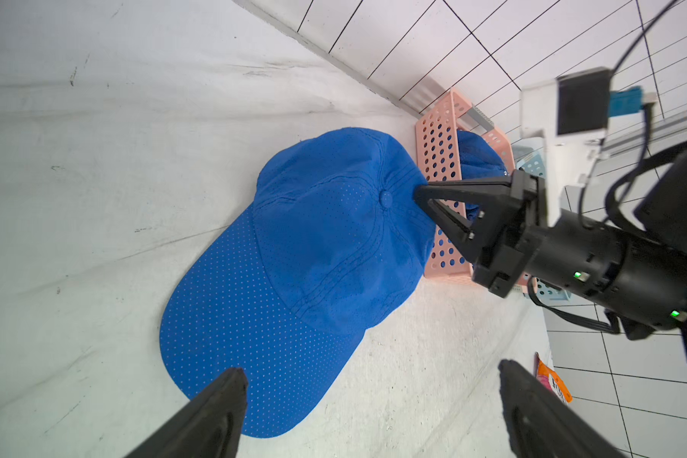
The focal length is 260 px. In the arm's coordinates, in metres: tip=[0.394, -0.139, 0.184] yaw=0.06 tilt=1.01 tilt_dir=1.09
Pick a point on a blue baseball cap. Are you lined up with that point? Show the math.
Blue baseball cap: at (257, 323)
Where the gripper would land, going straight down: (239, 350)
Offset right in the image ≈ 0.010 m
Offset up in the image ≈ 0.019 m
Image right, in the arm's axes = (cos(yaw), sin(yaw)) = (cos(0.06), sin(0.06)) = (0.998, 0.060)
Image up, in the arm's axes = (-sin(yaw), cos(yaw)) = (-0.060, 0.998)
Move = offset right × image right + offset up × image up = 0.010 × (0.998, 0.060) + 0.019 × (-0.060, 0.998) = (0.009, 0.020) m
New position = tip + move = (0.394, -0.139) + (0.009, 0.020) = (0.403, -0.119) m
Length of the move = √(0.009² + 0.020²) = 0.022 m
Lined up (within 0.02 m)? 0.022 ≥ 0.02, so no
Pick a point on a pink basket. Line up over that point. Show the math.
Pink basket: at (437, 156)
Where the gripper would land, going straight down: (239, 350)
Offset right in the image ≈ 0.243 m
Offset up in the image ≈ 0.254 m
Image right, in the arm's axes = (cos(yaw), sin(yaw)) = (cos(0.06), sin(0.06)) = (0.998, 0.060)
Image up, in the arm's axes = (-sin(yaw), cos(yaw)) = (-0.060, 0.998)
Move = offset right × image right + offset up × image up = 0.243 × (0.998, 0.060) + 0.254 × (-0.060, 0.998) = (0.227, 0.268) m
New position = tip + move = (0.394, -0.139) + (0.227, 0.268) = (0.621, 0.129) m
Length of the move = √(0.227² + 0.268²) = 0.351 m
Lined up already (within 0.02 m)? 0.351 ≥ 0.02, so no
